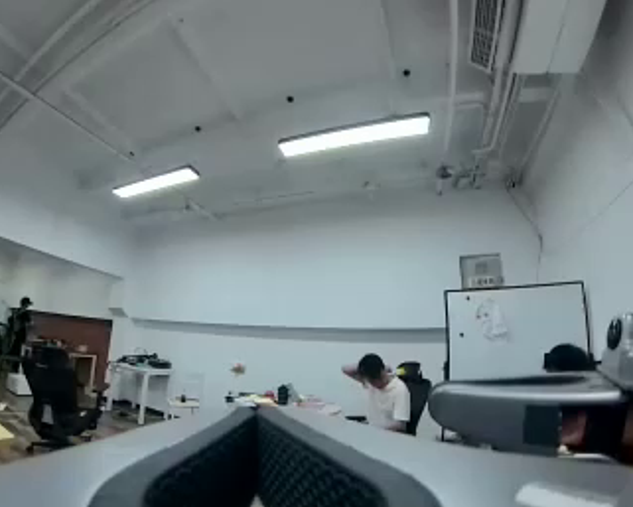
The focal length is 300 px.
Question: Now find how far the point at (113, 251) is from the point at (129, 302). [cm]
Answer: 91.9cm

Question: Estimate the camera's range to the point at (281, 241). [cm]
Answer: 403.5cm

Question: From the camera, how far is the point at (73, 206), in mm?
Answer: 3459mm

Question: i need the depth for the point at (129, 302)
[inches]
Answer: 169.7in

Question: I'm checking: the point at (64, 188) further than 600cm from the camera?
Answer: No

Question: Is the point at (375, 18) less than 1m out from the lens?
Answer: No

